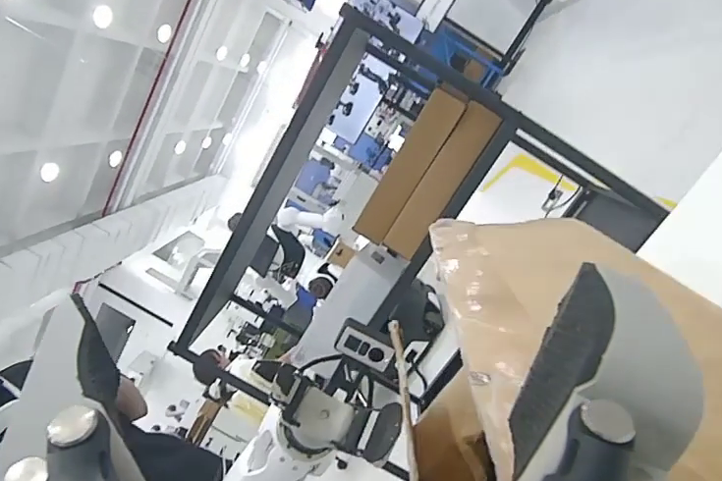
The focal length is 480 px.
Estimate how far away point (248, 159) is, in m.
5.677
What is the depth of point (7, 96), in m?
3.866
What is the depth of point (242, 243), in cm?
93.0
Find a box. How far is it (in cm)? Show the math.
Position in the image: (442, 110)
Edge pixels: (363, 236), (452, 95)
Size in pixels = √((452 - 363)² + (236 - 95)²) = 167 px
Physical size ≈ 29.1 cm
Distance = focal length · physical size / size in pixels = 480 · 29.1 / 167 = 83.6 cm
